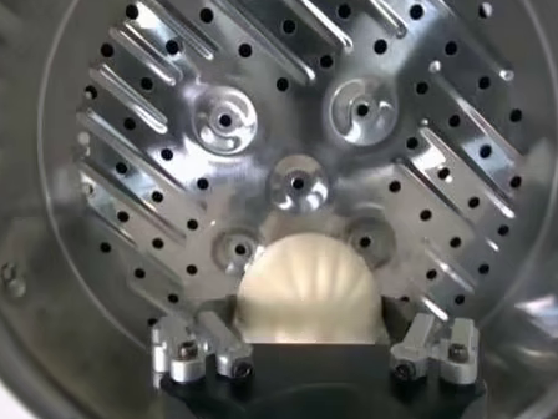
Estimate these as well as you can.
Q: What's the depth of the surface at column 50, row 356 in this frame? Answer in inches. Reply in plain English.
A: From the look of it, the surface at column 50, row 356 is 8.0 inches from the camera.
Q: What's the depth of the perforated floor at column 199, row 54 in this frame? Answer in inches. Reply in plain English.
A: From the look of it, the perforated floor at column 199, row 54 is 8.2 inches from the camera.
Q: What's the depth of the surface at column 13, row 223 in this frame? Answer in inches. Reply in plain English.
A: From the look of it, the surface at column 13, row 223 is 8.1 inches from the camera.
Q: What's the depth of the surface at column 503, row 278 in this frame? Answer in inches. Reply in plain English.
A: From the look of it, the surface at column 503, row 278 is 9.0 inches from the camera.
